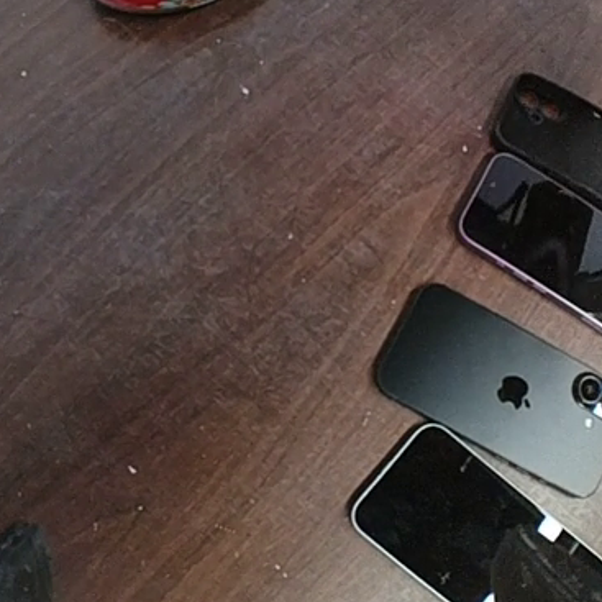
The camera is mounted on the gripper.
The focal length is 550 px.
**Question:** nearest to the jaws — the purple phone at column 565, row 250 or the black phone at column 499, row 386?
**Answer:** The black phone

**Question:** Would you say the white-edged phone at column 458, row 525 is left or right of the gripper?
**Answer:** Right

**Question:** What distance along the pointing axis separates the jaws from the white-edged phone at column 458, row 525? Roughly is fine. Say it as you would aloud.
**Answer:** Twelve centimetres

